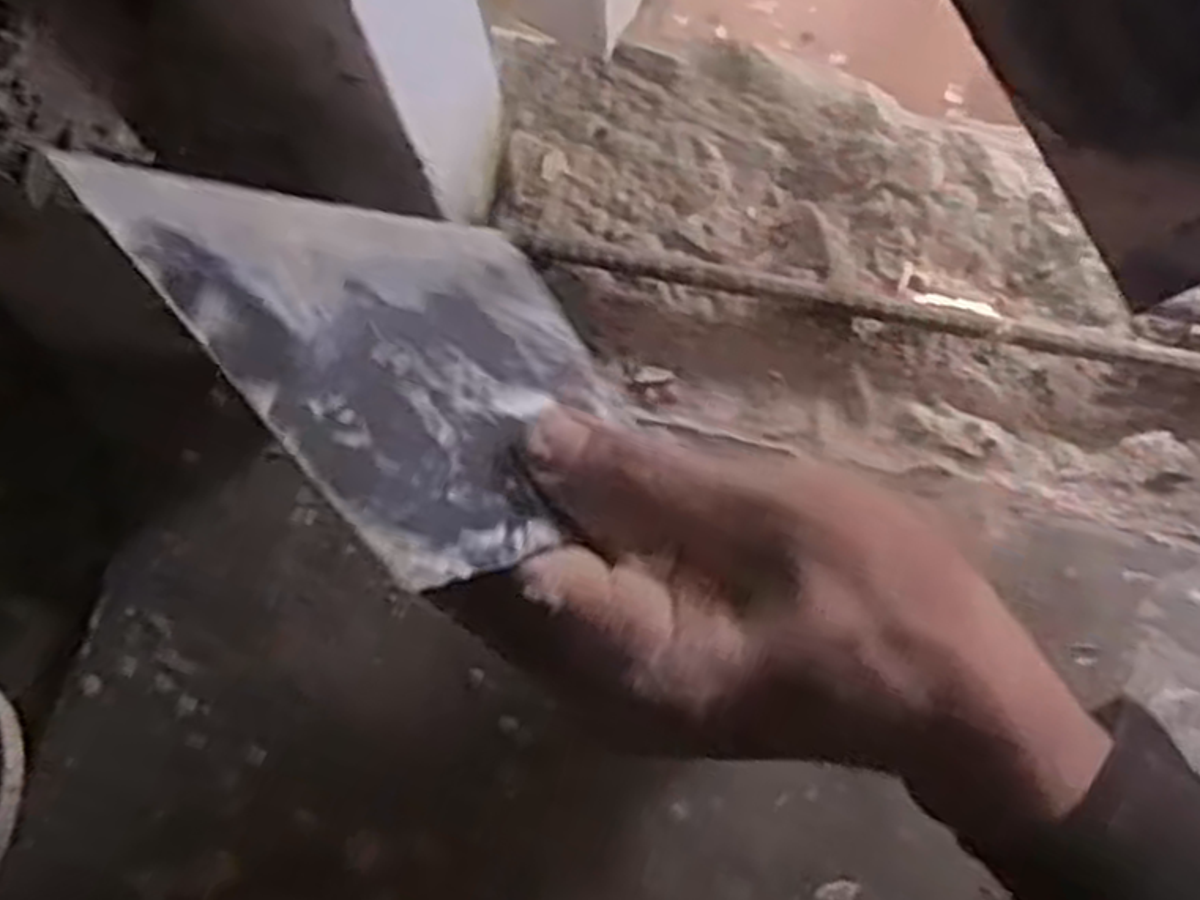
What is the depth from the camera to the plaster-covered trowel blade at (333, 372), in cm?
26.5
